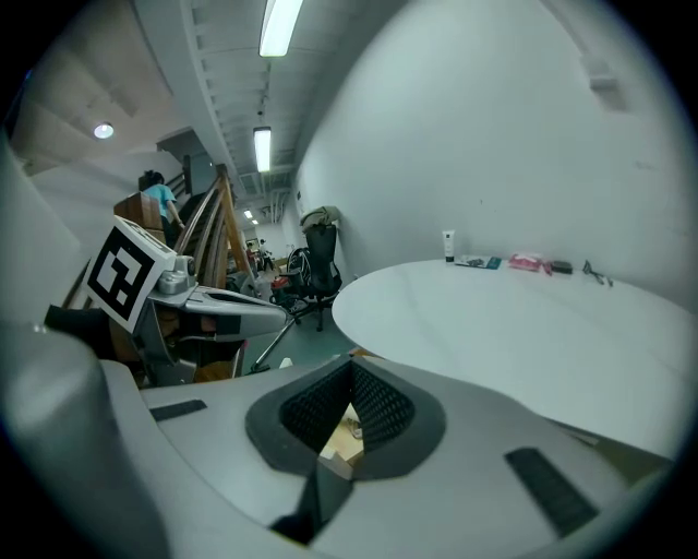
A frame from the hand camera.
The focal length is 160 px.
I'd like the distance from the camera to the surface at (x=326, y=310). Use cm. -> 203.6 cm
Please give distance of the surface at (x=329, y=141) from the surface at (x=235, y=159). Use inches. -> 73.1 in
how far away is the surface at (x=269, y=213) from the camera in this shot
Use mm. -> 3855 mm
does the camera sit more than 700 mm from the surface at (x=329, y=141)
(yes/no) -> yes
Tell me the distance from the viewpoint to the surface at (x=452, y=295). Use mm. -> 345 mm
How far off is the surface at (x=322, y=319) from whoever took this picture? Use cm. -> 174.0 cm
